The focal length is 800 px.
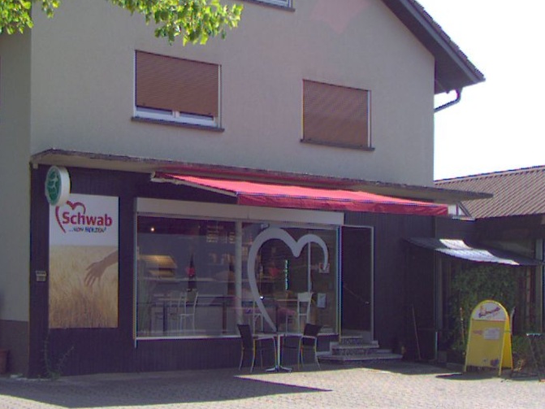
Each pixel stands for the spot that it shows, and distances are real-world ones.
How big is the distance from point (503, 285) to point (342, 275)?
3341 mm

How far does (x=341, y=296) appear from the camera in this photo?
18647 mm

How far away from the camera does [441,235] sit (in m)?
19.2

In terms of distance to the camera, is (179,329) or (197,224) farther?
(197,224)

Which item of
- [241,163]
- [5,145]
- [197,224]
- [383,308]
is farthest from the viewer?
[197,224]

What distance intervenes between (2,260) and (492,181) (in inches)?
534

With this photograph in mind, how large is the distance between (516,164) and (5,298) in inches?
581

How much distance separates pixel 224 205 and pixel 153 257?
5364mm

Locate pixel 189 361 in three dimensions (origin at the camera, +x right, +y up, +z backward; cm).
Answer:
(-157, -285, -1502)

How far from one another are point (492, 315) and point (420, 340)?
9.88ft

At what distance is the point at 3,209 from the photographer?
1390 cm

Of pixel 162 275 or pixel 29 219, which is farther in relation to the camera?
pixel 162 275

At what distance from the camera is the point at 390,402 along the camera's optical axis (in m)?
11.5

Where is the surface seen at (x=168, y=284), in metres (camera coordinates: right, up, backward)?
(-2.40, -1.77, -18.39)

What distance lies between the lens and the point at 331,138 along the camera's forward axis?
1762 cm

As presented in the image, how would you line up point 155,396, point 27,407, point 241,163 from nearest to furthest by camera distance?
point 27,407 < point 155,396 < point 241,163

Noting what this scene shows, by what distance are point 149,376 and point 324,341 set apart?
17.5 ft

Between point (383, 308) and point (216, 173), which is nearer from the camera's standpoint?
point (216, 173)

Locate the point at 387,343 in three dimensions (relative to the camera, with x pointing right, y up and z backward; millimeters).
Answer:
(2467, -2982, -18449)

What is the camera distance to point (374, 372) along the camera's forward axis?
49.0ft

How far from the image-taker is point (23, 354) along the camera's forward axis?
42.6 ft

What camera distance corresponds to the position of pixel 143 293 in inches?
579

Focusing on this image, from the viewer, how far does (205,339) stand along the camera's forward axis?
1527 centimetres
